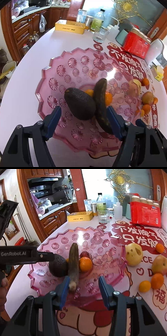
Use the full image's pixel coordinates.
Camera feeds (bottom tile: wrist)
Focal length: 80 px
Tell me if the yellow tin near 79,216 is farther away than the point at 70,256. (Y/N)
Y

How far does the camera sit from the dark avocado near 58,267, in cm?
19.0 centimetres

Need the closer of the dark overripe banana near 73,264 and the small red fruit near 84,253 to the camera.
The dark overripe banana

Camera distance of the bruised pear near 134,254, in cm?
18.0 centimetres

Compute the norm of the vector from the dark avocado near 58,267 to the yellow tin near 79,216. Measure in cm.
45.4 centimetres

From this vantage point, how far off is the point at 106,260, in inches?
8.5 inches

